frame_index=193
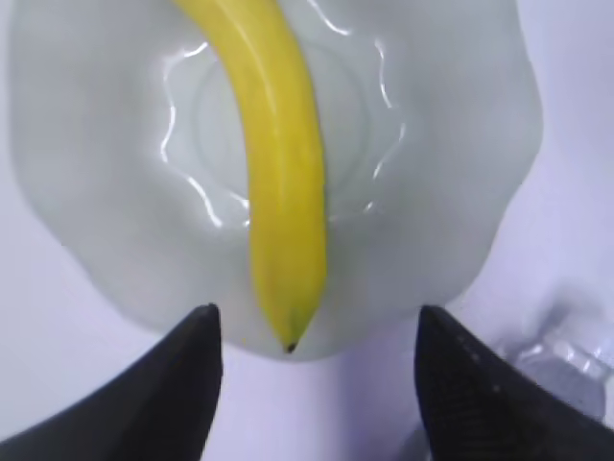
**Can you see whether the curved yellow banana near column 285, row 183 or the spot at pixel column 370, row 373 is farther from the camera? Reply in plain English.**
Given the curved yellow banana near column 285, row 183 and the spot at pixel column 370, row 373, the farther one from the lens is the spot at pixel column 370, row 373.

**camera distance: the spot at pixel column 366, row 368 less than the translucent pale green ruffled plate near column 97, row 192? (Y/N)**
N

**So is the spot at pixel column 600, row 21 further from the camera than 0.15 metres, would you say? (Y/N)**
Y

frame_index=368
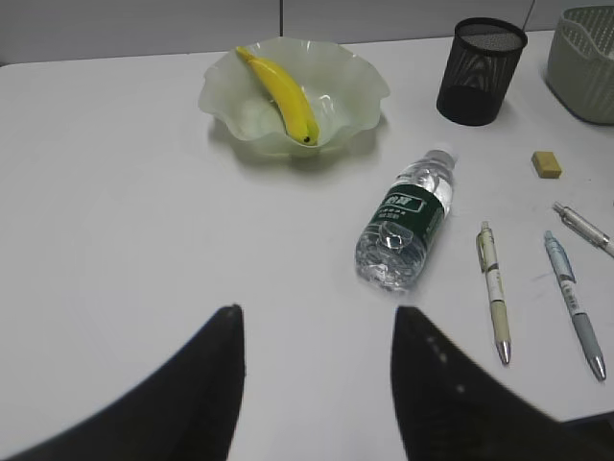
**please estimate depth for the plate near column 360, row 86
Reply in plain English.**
The distance between the lens and the plate near column 360, row 86 is 0.57 metres.

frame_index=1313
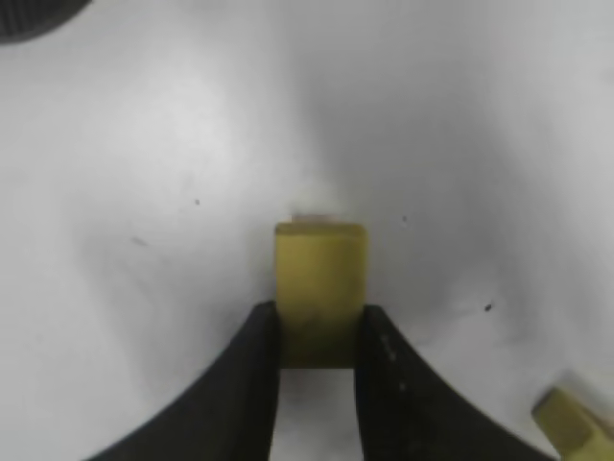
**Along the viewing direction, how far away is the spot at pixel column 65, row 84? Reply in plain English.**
The camera is separated from the spot at pixel column 65, row 84 by 0.12 metres.

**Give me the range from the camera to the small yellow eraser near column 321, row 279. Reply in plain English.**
Along the camera's viewing axis, the small yellow eraser near column 321, row 279 is 0.12 metres out.

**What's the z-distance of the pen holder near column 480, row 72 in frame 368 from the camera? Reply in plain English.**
The pen holder near column 480, row 72 in frame 368 has a depth from the camera of 0.54 metres.

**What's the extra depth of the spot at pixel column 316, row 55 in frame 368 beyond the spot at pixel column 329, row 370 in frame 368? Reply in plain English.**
The depth offset of the spot at pixel column 316, row 55 in frame 368 relative to the spot at pixel column 329, row 370 in frame 368 is 0.24 metres.

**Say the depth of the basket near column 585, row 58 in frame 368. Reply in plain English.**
Relative to the camera, the basket near column 585, row 58 in frame 368 sits at a depth of 0.56 metres.

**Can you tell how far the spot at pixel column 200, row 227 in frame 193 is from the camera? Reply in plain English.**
The distance between the lens and the spot at pixel column 200, row 227 in frame 193 is 0.25 metres.

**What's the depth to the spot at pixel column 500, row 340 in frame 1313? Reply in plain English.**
The distance from the camera to the spot at pixel column 500, row 340 in frame 1313 is 0.14 metres.

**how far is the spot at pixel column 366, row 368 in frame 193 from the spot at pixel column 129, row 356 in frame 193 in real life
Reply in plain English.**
The actual distance between the spot at pixel column 129, row 356 in frame 193 and the spot at pixel column 366, row 368 in frame 193 is close to 0.13 metres.

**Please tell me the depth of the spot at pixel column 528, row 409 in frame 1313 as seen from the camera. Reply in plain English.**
Measured from the camera, the spot at pixel column 528, row 409 in frame 1313 is 0.15 metres away.

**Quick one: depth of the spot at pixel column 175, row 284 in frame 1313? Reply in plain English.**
In camera coordinates, the spot at pixel column 175, row 284 in frame 1313 has a depth of 0.14 metres.

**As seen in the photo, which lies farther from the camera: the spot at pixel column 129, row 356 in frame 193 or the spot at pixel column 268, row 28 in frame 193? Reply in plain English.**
Given the spot at pixel column 129, row 356 in frame 193 and the spot at pixel column 268, row 28 in frame 193, the farther one from the lens is the spot at pixel column 129, row 356 in frame 193.

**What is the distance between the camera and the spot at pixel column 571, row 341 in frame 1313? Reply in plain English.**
The spot at pixel column 571, row 341 in frame 1313 appears at a camera distance of 0.14 metres.

